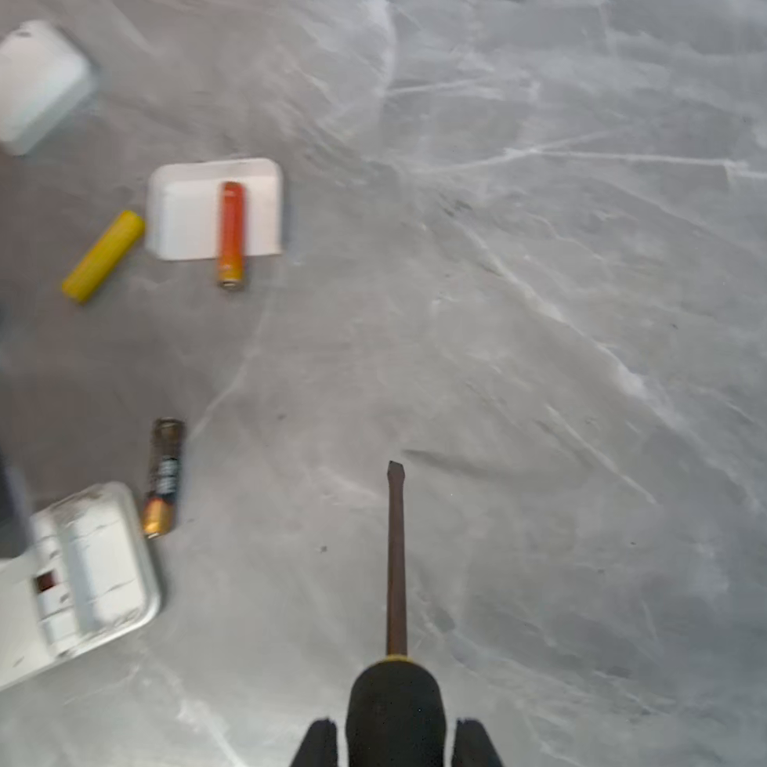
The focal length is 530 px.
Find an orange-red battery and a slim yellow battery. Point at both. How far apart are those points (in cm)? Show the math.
Orange-red battery: pixel (231, 234), depth: about 22.0 cm
Slim yellow battery: pixel (104, 255), depth: about 22.4 cm
Difference in the image plane: about 5.6 cm
Depth difference = 22.4 - 22.0 = 0.4 cm
Total distance = sqrt(difference in the image plane^2 + depth difference^2) = sqrt(5.6^2 + 0.4^2) = 5.6 cm
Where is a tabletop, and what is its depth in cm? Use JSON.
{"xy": [719, 316], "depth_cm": 21.0}
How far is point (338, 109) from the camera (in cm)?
23.8
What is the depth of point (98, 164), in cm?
24.2
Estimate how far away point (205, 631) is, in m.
0.203
